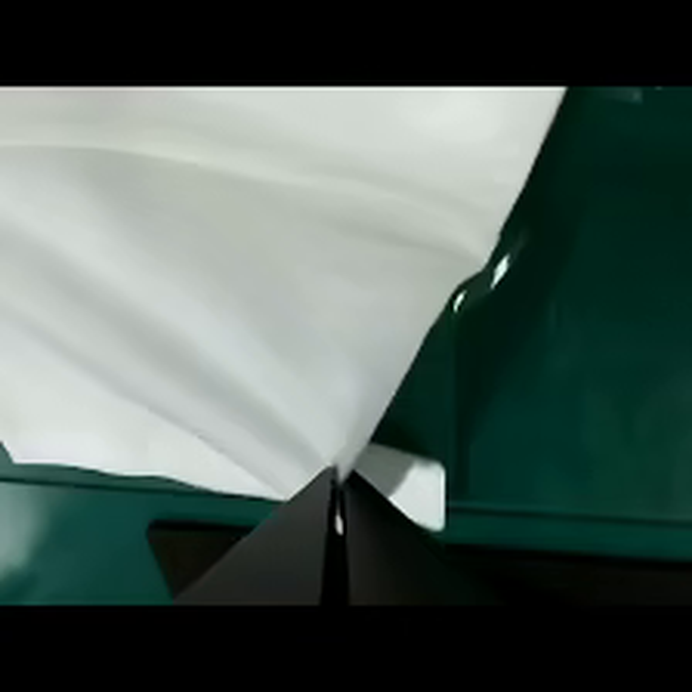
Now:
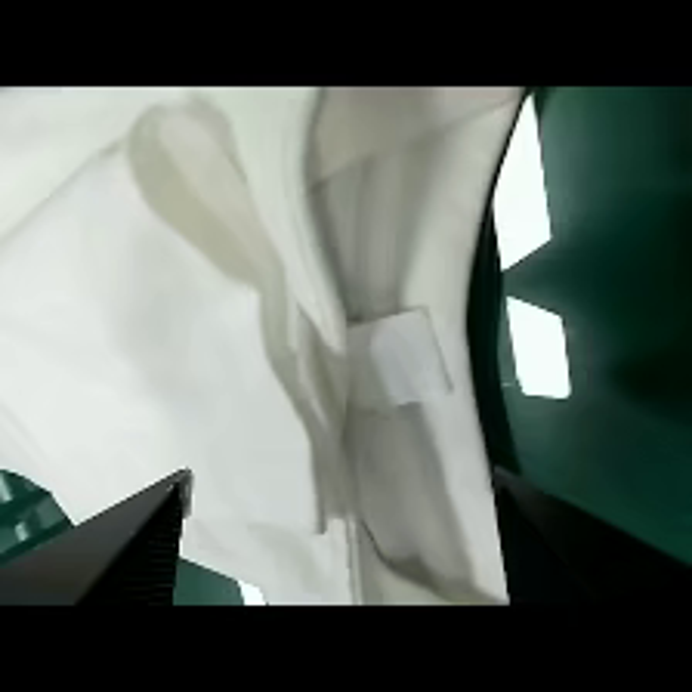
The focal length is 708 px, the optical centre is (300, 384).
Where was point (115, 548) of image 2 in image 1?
on the gripper
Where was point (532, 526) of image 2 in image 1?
on the gripper
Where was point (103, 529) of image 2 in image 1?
on the gripper
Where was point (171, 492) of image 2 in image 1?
on the gripper
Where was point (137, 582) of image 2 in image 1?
on the gripper
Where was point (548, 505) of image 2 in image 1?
on the gripper
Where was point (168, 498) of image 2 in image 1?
on the gripper
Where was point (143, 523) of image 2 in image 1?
on the gripper
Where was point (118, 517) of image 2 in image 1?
on the gripper
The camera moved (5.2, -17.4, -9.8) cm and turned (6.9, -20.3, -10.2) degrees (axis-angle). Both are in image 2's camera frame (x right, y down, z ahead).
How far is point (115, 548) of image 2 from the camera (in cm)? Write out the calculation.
Same point in image 1: it moves with the camera, so can't triangulate
Depth ≈ 12.2 cm
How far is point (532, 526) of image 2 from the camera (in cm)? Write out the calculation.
Same point in image 1: it moves with the camera, so can't triangulate
Depth ≈ 14.0 cm
